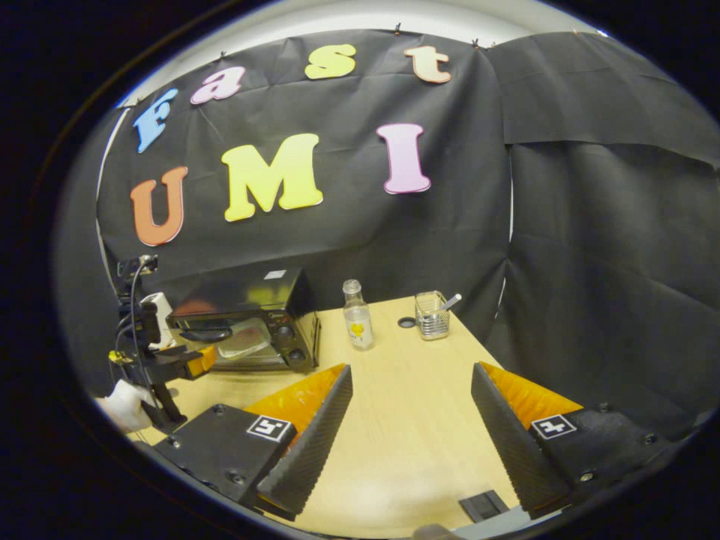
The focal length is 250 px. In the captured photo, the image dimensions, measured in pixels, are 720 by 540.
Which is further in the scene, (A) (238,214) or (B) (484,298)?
(B) (484,298)

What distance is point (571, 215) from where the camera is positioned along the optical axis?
469mm

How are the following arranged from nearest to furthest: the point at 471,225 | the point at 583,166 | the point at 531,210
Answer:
the point at 583,166, the point at 531,210, the point at 471,225

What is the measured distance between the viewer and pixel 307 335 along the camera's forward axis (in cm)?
50.1

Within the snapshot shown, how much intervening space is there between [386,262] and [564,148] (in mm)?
736

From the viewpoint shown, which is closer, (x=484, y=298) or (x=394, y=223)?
(x=394, y=223)

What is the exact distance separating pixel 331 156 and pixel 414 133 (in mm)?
286

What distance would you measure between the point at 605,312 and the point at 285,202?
103.7 cm

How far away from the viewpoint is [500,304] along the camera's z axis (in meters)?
0.916

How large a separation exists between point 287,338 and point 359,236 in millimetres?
465

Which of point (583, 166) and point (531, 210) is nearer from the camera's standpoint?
point (583, 166)

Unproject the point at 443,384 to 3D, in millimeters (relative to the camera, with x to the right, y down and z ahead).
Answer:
(153, 255, 397)

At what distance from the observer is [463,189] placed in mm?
742

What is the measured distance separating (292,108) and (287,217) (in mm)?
445

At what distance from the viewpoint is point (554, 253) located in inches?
22.34

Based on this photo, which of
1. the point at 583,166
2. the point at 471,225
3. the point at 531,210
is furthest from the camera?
the point at 471,225

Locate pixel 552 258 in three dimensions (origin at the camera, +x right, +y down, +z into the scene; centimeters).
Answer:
(60.5, -4.8, 58.1)

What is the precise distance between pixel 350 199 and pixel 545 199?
638 mm

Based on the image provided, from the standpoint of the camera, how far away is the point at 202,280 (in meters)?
0.680

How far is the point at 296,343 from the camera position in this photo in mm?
454

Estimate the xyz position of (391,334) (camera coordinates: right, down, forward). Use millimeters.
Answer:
(76, 189, 589)

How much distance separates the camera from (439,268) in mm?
840

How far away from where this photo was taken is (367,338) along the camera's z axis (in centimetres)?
54.0
